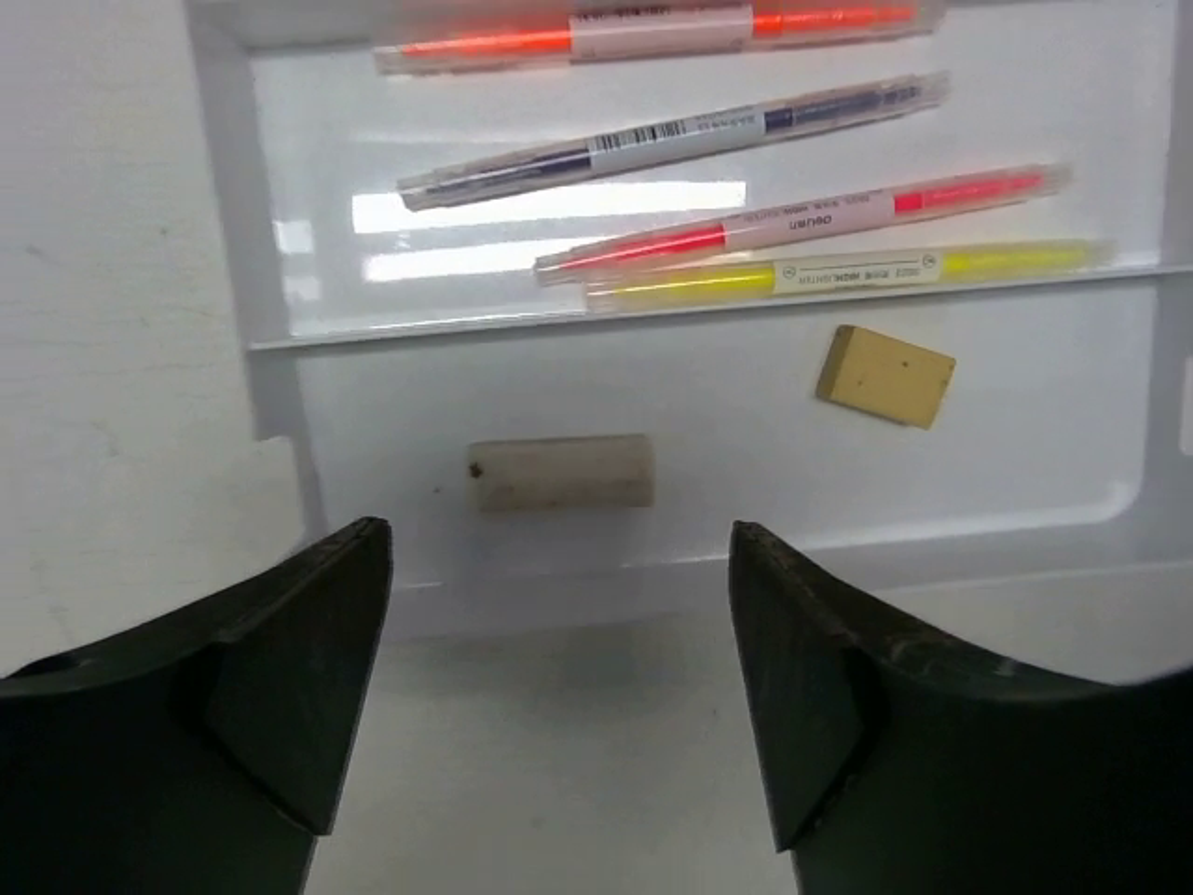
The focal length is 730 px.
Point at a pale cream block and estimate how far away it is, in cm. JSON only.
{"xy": [560, 472], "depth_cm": 22.2}
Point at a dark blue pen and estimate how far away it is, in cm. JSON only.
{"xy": [671, 135], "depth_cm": 20.3}
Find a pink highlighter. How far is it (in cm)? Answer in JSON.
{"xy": [802, 220], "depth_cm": 20.5}
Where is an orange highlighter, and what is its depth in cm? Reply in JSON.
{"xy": [653, 32], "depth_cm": 19.5}
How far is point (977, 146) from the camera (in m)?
0.207
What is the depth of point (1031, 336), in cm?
21.9
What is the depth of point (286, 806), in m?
0.100
